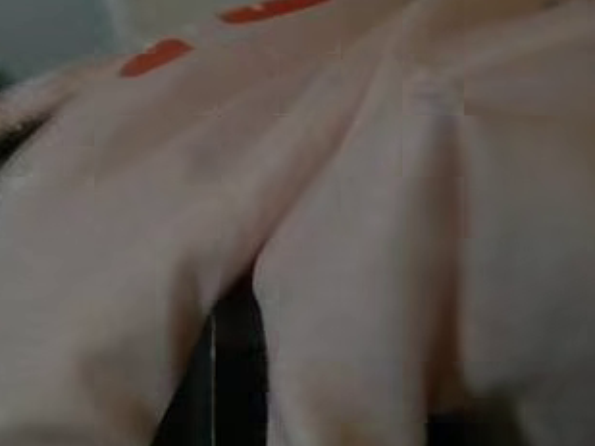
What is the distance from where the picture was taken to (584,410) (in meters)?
0.068

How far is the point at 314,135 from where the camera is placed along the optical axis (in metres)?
0.089

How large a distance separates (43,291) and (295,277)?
38mm

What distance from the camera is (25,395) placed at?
87 millimetres

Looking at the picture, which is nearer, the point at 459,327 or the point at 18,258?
the point at 459,327

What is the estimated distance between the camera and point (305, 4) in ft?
0.467

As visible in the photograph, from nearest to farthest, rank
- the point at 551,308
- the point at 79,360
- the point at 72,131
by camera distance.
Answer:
the point at 551,308
the point at 79,360
the point at 72,131

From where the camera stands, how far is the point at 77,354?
3.39 inches

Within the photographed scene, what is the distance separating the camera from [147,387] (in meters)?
0.085

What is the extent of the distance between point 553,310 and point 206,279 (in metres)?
0.037

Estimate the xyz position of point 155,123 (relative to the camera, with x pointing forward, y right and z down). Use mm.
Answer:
(115, -22, -15)

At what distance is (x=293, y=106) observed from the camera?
0.096m

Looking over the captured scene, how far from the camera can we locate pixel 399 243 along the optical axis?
0.066 m

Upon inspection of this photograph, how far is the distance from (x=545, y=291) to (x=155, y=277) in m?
0.042

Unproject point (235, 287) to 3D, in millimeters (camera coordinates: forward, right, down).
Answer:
(86, -7, 7)

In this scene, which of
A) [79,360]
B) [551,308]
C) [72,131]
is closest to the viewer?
[551,308]

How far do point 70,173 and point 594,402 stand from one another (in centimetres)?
7.6

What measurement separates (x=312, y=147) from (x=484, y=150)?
0.027 m

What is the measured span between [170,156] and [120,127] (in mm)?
19

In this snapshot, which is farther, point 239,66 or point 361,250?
point 239,66

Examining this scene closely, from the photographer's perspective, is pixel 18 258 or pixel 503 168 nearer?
pixel 503 168

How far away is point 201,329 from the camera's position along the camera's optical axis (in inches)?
3.35

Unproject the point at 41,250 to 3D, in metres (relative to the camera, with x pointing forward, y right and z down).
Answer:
(0.101, -0.034, 0.004)
